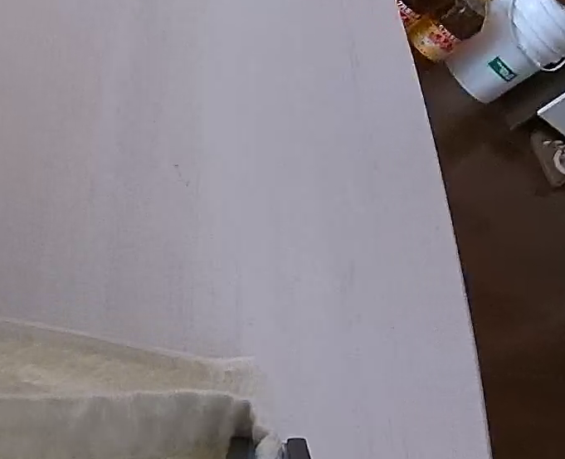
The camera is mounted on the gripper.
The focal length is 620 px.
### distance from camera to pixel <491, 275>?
The depth of pixel <491, 275> is 159.1 cm.

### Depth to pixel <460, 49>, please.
The range from the camera to pixel <460, 49> is 189.7 cm.

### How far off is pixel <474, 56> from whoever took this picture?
From the viewpoint of this photo, pixel <474, 56> is 187.9 cm away.

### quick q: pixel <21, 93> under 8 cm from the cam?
No

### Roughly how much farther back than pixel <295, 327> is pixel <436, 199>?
The depth of pixel <436, 199> exceeds that of pixel <295, 327> by 9.7 cm.

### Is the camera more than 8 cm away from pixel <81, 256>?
Yes

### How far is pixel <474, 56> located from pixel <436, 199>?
Measured point to point, pixel <474, 56> and pixel <436, 199> are 174.5 cm apart.

